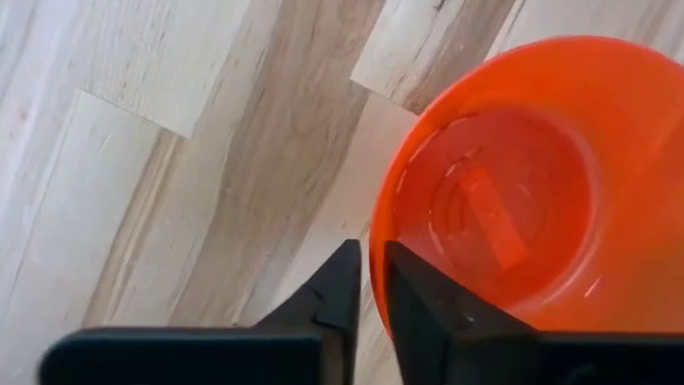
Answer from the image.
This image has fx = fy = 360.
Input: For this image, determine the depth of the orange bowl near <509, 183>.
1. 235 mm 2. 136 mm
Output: 2
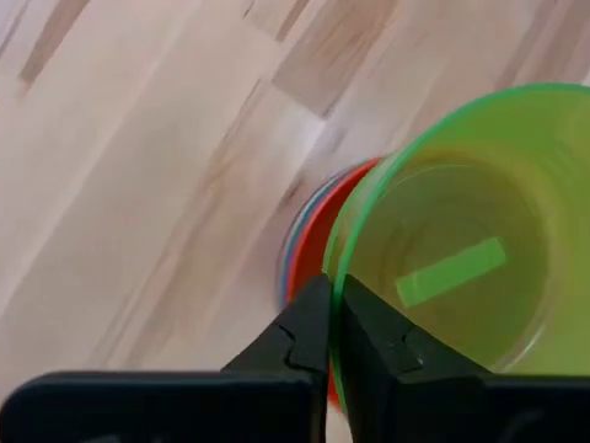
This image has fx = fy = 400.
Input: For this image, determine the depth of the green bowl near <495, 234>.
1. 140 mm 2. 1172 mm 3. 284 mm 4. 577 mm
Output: 1
